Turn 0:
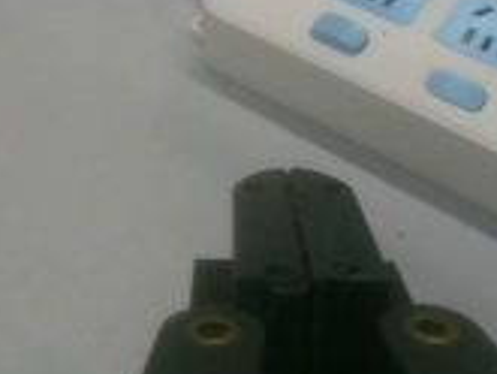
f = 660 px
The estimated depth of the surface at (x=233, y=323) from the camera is 7.3 cm.
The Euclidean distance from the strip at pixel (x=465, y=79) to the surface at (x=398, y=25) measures 3.0 cm.
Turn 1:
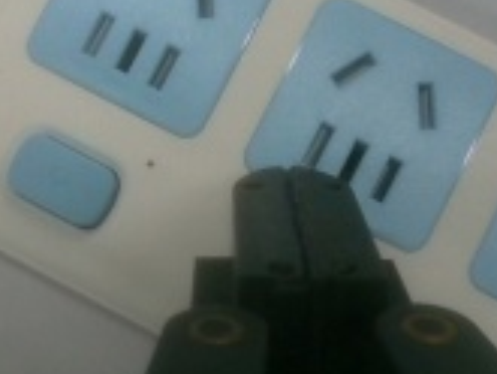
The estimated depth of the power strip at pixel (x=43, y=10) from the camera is 11.1 cm.
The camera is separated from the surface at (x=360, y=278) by 7.4 cm.
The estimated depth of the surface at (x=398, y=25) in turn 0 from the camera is 22.0 cm.
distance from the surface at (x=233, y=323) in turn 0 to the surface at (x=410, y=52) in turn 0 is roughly 16.2 cm
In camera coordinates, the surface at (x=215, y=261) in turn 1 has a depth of 9.2 cm.
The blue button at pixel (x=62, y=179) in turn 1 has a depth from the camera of 10.9 cm.
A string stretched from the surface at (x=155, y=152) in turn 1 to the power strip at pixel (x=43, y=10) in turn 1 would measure 3.1 cm.
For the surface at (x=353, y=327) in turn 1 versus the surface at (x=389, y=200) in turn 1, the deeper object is the surface at (x=389, y=200) in turn 1.
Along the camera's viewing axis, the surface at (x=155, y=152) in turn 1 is 11.0 cm out.
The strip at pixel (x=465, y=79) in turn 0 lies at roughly 20.7 cm from the camera.
